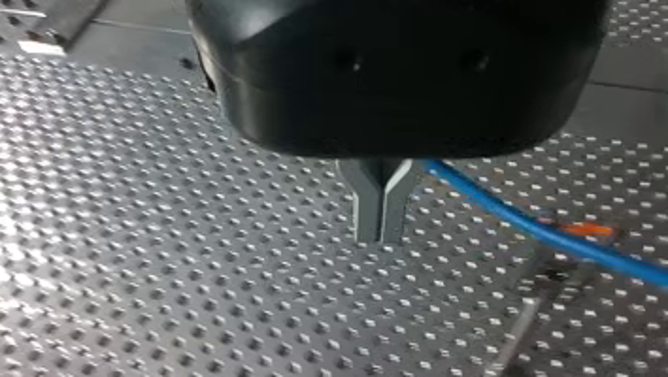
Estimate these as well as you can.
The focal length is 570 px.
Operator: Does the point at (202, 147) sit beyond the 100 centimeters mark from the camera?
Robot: No
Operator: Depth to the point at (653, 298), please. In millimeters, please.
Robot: 385
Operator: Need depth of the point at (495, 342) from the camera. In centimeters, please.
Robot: 37.1
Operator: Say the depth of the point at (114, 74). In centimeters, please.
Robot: 55.1
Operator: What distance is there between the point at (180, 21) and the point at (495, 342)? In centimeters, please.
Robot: 44.0
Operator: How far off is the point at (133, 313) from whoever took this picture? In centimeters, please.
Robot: 39.6
